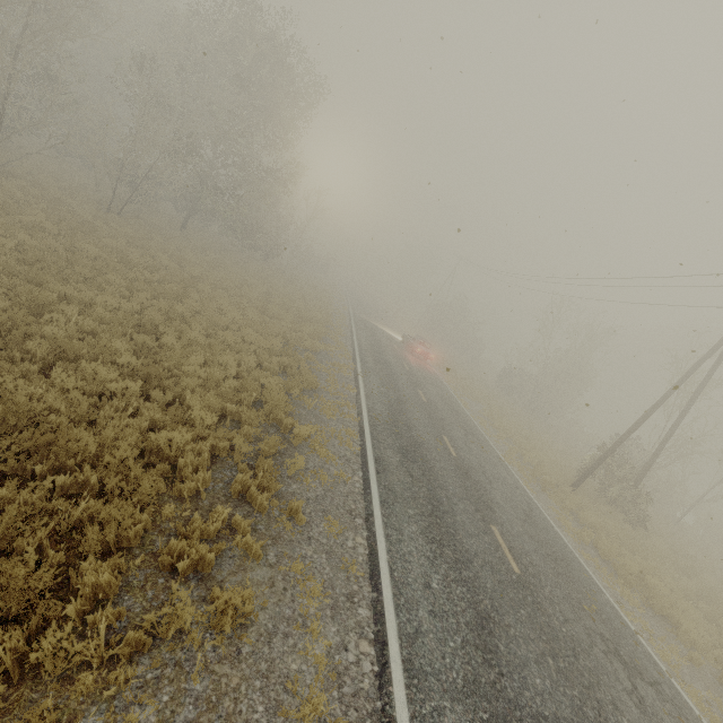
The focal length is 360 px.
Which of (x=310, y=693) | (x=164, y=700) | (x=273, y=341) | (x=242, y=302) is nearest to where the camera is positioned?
(x=164, y=700)

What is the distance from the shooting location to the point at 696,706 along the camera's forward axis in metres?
7.68

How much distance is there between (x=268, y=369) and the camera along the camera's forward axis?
12.2 m

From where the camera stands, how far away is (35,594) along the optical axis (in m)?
3.89

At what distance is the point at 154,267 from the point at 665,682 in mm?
19688

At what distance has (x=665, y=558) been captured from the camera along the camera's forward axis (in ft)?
49.5

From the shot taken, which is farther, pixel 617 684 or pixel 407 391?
pixel 407 391

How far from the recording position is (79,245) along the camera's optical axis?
12.7 m

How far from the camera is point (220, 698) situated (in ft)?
12.6

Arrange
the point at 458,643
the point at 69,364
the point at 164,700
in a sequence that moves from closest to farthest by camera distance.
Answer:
the point at 164,700, the point at 458,643, the point at 69,364

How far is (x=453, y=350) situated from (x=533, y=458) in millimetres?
33027

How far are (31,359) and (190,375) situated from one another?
3.01 m

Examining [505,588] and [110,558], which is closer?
[110,558]

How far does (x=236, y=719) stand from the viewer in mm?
3762

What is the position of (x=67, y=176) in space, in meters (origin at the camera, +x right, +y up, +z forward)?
(-19.22, 12.06, 23.61)

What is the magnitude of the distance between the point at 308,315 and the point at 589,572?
59.7 feet

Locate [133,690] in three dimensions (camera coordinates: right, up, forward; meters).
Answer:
(-2.25, -3.25, 3.57)

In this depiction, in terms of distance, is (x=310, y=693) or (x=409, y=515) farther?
(x=409, y=515)

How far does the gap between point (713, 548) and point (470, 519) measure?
22516 millimetres

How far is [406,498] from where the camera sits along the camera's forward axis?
8.91m

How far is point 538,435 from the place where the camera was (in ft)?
81.3

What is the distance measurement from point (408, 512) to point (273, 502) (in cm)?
334
